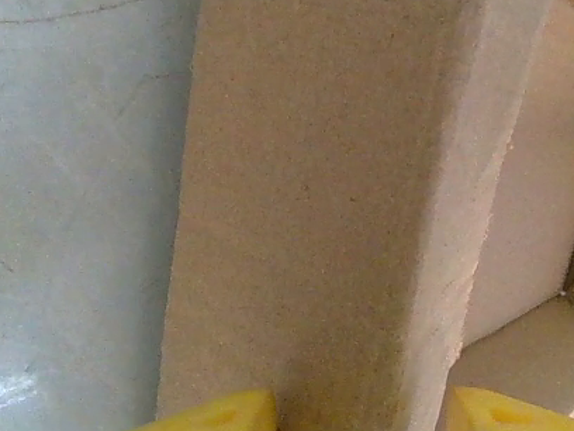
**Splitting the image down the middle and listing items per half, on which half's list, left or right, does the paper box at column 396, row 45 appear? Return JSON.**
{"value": "right"}

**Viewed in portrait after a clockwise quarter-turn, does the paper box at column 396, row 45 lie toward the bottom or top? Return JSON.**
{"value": "bottom"}

